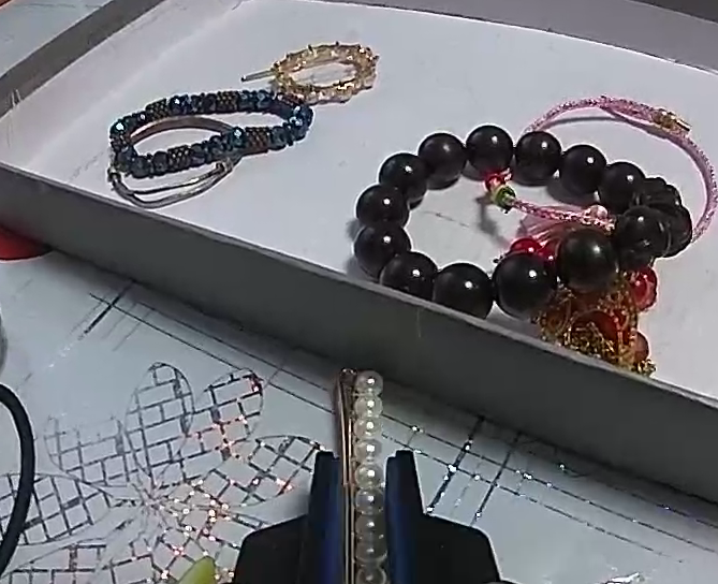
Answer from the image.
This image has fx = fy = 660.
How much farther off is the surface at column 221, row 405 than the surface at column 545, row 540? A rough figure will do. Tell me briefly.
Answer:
About 30 millimetres.
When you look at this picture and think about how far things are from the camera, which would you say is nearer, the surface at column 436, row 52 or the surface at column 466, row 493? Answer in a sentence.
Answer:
The surface at column 466, row 493 is the nearer one.
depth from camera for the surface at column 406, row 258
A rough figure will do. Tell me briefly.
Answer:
157 millimetres, roughly.
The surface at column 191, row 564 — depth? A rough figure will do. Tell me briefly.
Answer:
Looks like 126 millimetres.
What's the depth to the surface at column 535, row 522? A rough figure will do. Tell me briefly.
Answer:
Looks like 126 millimetres.
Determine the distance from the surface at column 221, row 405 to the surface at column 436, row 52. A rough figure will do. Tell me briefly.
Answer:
Estimated: 171 millimetres.
